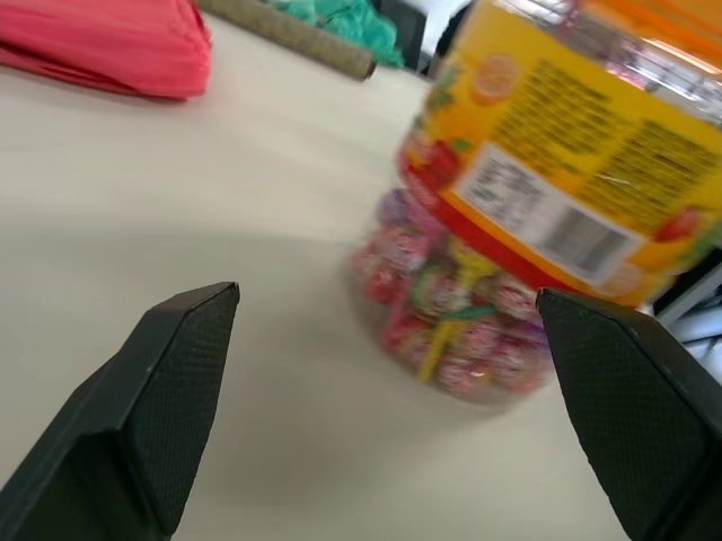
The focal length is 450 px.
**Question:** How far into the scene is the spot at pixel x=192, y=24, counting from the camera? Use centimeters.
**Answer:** 32.0 centimeters, roughly.

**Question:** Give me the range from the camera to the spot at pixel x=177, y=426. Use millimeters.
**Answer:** 68 millimeters, roughly.

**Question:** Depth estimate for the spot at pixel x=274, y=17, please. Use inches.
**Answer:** Roughly 21.7 inches from the viewpoint.

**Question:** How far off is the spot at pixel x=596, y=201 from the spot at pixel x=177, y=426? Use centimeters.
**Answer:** About 13.6 centimeters.

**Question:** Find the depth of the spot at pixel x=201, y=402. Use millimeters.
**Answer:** Around 79 millimeters.

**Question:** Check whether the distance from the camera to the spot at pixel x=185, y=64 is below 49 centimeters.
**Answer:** Yes.

